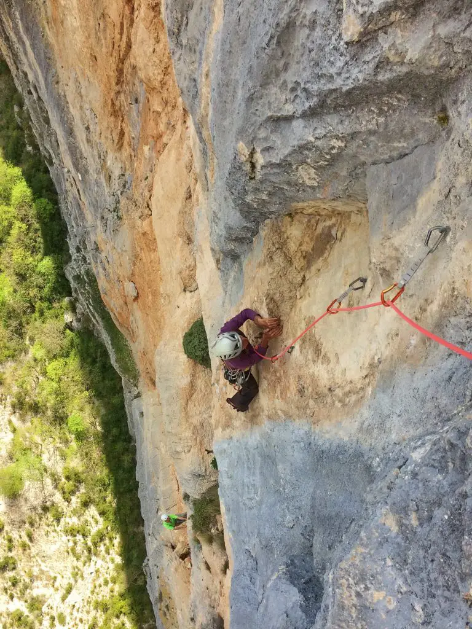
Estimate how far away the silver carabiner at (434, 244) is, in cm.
355.3
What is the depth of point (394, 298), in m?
3.955
